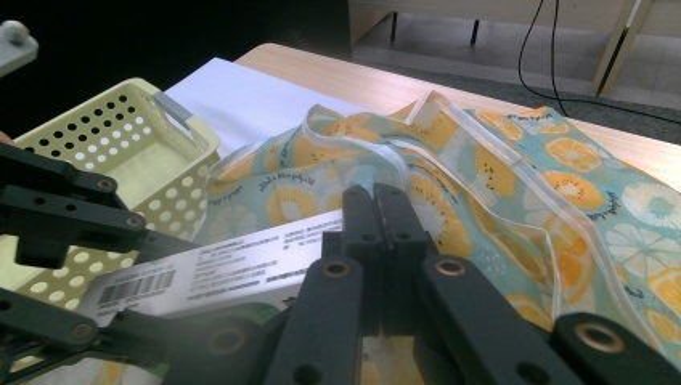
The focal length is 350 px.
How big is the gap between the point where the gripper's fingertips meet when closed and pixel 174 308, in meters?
0.08

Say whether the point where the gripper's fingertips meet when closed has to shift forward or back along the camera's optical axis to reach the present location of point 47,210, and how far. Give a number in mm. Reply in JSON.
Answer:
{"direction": "forward", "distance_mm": 22}

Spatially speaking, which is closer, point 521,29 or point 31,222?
point 31,222

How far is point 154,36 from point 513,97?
4.054 feet

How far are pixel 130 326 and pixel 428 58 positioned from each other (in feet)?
5.66

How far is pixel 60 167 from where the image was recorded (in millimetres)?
148

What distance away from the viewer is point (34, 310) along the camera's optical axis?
0.376ft

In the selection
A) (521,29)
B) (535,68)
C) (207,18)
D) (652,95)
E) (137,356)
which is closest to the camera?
(137,356)

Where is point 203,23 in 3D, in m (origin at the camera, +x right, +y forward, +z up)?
(-0.374, 0.949, 0.462)

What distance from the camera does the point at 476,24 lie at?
1.71 m

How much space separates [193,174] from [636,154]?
1.296 feet

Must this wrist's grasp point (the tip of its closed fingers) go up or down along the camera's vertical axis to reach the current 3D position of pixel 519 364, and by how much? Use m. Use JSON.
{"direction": "down", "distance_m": 0.017}

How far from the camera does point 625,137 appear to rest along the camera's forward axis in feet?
1.11

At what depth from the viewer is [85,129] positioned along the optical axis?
385 millimetres

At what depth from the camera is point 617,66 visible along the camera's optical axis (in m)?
1.19

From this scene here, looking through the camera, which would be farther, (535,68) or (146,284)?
(535,68)

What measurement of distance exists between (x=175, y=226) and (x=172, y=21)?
2.637ft

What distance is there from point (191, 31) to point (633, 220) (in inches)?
40.36

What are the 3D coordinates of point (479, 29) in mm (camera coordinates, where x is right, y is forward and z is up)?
(686, 1707, 800)

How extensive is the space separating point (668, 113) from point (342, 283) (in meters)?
1.57

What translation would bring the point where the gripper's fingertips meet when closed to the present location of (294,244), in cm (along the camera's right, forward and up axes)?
(-2.4, 0.7, -1.1)

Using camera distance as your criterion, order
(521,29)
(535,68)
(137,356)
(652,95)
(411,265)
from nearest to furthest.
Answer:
(411,265) < (137,356) < (652,95) < (535,68) < (521,29)

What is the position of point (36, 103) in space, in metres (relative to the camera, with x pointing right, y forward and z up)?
(-0.641, 0.732, 0.187)

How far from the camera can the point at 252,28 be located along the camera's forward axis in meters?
1.08

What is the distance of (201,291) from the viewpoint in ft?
0.44

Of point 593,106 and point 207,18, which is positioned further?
point 593,106

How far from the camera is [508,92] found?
1375 mm
